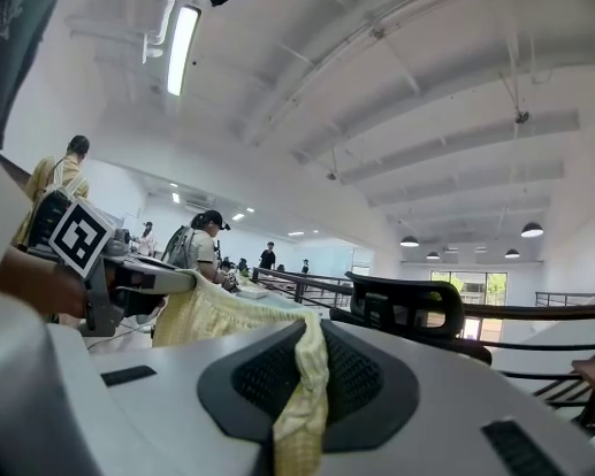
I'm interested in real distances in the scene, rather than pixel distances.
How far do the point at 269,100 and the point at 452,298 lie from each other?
3.238 m

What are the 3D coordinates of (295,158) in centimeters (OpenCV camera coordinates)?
(-8.3, -199.4, 411.0)

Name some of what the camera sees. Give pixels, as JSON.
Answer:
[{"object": "fabric", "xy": [299, 405]}]

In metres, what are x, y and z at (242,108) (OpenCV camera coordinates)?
(-1.038, -2.302, 2.651)

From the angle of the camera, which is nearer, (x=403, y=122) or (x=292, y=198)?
(x=403, y=122)

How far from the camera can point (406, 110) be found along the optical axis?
1989mm

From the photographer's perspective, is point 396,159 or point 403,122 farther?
point 396,159

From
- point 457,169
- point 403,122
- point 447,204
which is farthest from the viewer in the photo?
point 447,204

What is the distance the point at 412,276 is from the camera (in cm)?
697.5

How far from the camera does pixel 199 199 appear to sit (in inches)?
283.42

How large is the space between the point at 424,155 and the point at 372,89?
6.448ft

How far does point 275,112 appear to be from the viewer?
246.4cm

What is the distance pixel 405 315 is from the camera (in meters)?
0.371

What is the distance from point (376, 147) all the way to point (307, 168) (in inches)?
70.08

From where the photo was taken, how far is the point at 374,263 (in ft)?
20.576

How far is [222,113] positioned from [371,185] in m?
4.299

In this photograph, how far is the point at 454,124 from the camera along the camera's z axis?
6.727ft

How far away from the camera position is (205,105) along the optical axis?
257.9 centimetres
